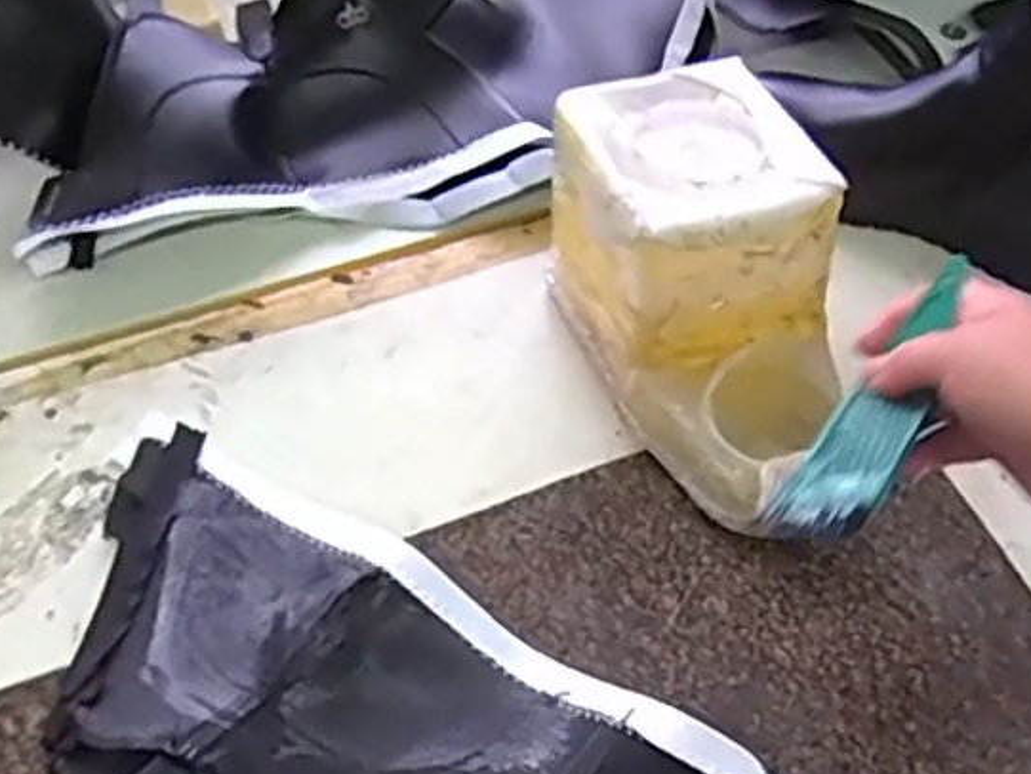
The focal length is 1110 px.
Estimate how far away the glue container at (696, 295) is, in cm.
53.4
